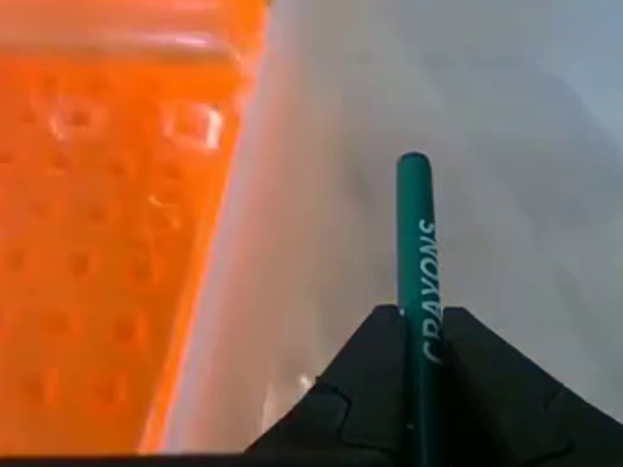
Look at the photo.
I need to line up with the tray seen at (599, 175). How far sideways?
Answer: To be in line with the tray seen at (599, 175), the fingertips should slide 6.0 cm to the right.
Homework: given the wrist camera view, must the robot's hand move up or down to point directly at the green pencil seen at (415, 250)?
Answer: In the wrist camera image, pointing straight at the green pencil seen at (415, 250) requires the gripper to move up.
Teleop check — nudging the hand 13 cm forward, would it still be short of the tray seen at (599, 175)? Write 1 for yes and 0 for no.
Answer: 0
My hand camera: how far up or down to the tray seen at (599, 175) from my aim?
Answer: In the gripper frame, the vertical correction needed to align with the tray seen at (599, 175) is 0.8 cm up.
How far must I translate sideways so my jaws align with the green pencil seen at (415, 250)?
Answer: Relative to the jaws, the side-to-side position of the green pencil seen at (415, 250) is 0.3 cm to the left.
